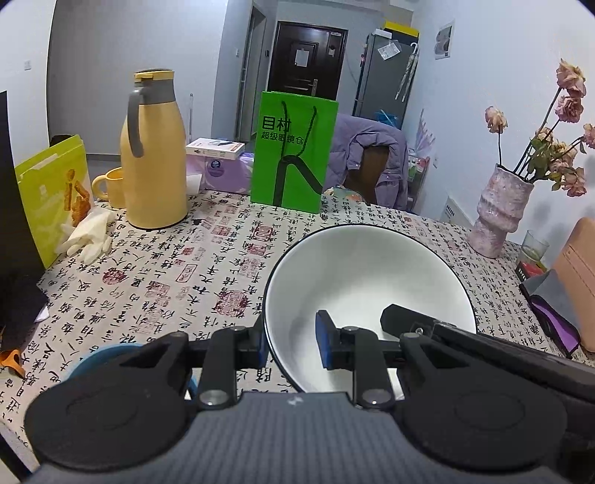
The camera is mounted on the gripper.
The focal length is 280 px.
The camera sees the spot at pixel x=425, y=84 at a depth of 2.1 m.
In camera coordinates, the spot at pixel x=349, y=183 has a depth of 1.3 m.
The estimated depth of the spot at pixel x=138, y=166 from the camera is 0.5 m.
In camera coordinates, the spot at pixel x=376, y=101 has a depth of 2.8 m.
